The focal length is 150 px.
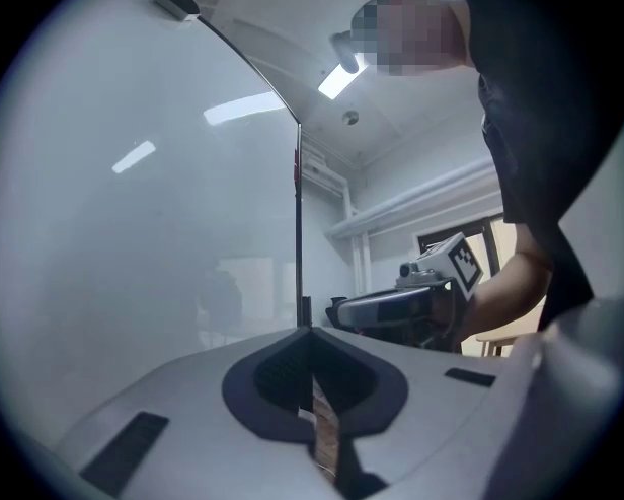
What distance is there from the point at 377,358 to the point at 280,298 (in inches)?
9.49

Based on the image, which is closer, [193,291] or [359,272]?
[193,291]

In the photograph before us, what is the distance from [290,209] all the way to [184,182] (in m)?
0.226

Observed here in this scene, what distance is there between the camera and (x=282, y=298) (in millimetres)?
282

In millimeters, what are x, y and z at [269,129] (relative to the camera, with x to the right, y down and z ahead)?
(-100, -290, 305)

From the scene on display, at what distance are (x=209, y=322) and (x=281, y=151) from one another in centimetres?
38.2

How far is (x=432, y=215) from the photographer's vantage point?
162.5 centimetres

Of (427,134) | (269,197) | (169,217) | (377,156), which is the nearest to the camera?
(169,217)

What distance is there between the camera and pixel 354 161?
2.281 meters

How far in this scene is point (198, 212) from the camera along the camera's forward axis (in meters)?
0.160

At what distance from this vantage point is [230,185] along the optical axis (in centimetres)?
20.7

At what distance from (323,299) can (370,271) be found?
0.767 meters

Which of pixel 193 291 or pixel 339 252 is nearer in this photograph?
pixel 193 291

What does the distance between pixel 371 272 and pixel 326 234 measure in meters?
0.856

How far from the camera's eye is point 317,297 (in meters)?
1.927

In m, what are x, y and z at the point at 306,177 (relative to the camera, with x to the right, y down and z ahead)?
(-0.077, -1.011, 2.031)

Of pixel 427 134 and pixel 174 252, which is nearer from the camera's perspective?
pixel 174 252

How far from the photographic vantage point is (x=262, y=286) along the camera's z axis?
24.4cm

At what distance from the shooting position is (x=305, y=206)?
84.89 inches

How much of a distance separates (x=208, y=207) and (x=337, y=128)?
2.412 m

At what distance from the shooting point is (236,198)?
8.49 inches

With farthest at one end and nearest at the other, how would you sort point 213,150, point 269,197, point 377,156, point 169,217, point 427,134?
point 377,156 → point 427,134 → point 269,197 → point 213,150 → point 169,217

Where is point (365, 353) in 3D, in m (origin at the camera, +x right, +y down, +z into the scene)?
(0.026, 0.051, 0.065)
